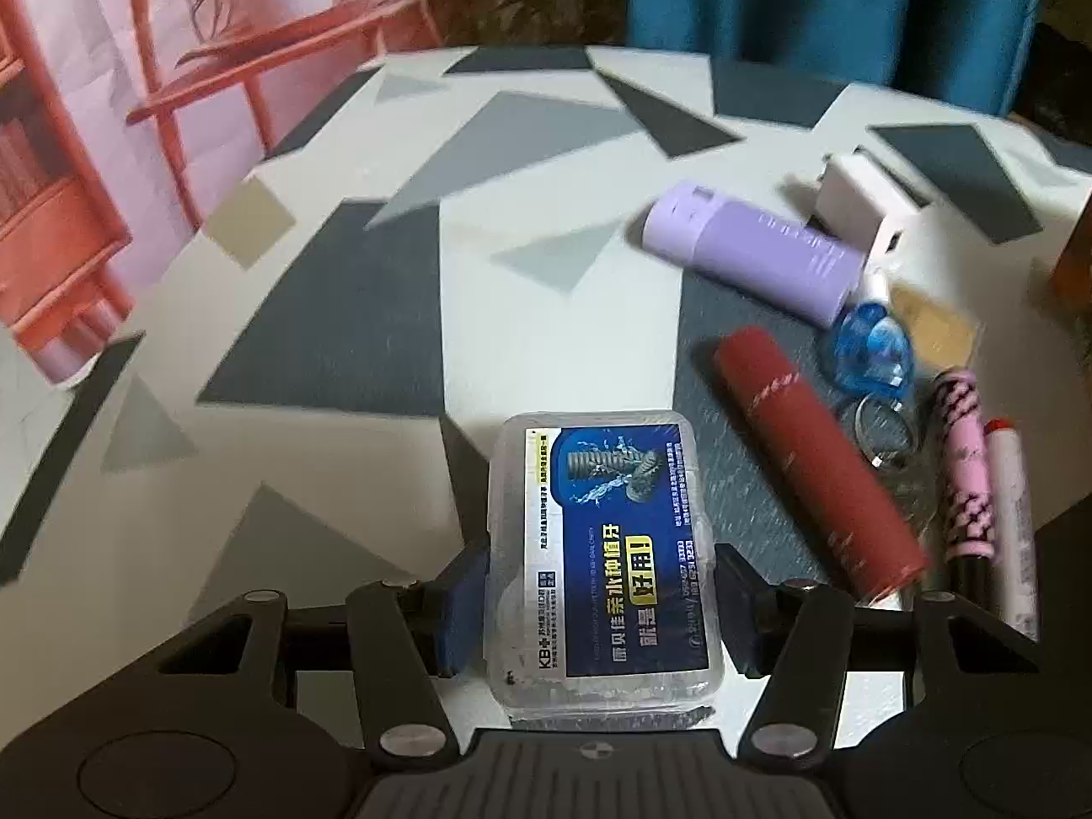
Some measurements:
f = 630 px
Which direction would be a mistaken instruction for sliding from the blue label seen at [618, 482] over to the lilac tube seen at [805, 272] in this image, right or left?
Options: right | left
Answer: left
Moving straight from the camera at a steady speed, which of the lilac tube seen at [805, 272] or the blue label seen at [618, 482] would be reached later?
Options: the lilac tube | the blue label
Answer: the lilac tube
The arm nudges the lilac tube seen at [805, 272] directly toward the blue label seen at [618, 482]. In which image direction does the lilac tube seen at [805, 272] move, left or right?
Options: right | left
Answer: left
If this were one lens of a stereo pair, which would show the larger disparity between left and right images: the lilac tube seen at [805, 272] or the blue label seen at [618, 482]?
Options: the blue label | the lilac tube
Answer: the blue label
